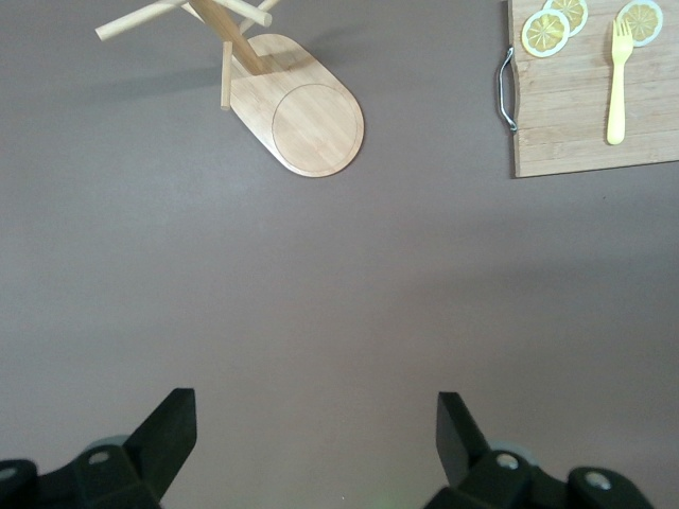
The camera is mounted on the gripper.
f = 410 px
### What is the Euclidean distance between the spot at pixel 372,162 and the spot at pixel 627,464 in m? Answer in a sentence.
The straight-line distance between the spot at pixel 372,162 and the spot at pixel 627,464 is 0.629 metres.

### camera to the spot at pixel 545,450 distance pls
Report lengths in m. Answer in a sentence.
The camera sees the spot at pixel 545,450 at a depth of 0.654 metres.

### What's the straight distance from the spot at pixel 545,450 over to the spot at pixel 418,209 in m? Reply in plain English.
Straight-line distance, the spot at pixel 545,450 to the spot at pixel 418,209: 0.440 metres.

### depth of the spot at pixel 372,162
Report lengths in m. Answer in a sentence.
The depth of the spot at pixel 372,162 is 0.591 metres.

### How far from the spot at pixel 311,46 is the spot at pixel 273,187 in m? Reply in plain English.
Straight-line distance, the spot at pixel 273,187 to the spot at pixel 311,46: 0.202 metres.

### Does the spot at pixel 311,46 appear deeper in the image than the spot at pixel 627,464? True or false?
false

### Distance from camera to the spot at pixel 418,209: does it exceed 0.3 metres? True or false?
true

